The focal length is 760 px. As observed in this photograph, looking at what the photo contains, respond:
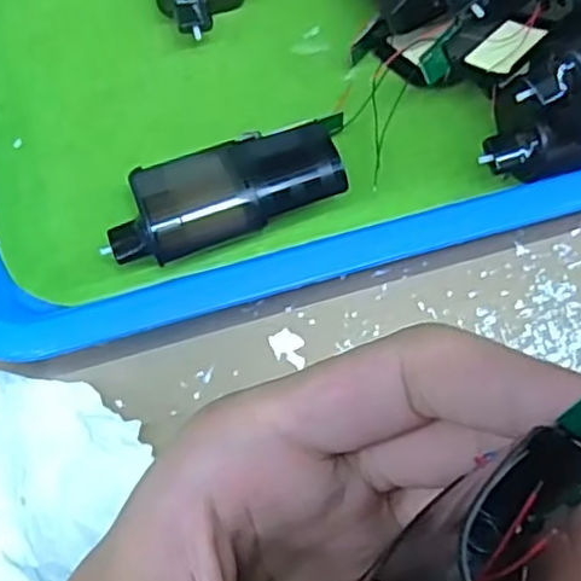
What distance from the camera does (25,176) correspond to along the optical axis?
29.4 cm

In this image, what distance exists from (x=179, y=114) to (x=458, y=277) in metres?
0.128

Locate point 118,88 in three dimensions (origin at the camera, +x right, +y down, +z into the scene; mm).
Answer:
(-70, -82, 308)

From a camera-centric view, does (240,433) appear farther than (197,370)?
No

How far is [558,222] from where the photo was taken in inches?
12.02

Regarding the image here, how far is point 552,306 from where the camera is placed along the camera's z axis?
0.967 ft

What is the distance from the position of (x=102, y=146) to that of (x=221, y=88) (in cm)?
5.4

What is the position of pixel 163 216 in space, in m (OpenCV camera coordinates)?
(-0.045, -0.026, 0.268)

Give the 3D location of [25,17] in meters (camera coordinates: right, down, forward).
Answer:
(-0.110, -0.113, 0.313)

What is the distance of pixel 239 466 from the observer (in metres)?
0.142

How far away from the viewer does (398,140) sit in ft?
1.004

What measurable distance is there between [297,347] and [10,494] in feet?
0.380

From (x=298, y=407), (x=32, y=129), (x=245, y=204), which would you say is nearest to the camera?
(x=298, y=407)

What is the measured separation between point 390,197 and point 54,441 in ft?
0.517

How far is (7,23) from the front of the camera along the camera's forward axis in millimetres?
311

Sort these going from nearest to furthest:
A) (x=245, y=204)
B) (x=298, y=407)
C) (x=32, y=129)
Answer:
(x=298, y=407), (x=245, y=204), (x=32, y=129)

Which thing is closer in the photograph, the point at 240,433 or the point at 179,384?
the point at 240,433

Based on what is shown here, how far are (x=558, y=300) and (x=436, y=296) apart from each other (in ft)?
0.153

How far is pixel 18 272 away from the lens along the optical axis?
0.282 meters

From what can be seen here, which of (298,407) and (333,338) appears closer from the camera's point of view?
(298,407)

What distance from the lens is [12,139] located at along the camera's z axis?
0.298 meters

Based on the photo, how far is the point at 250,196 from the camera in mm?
273

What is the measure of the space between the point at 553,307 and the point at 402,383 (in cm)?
17.8
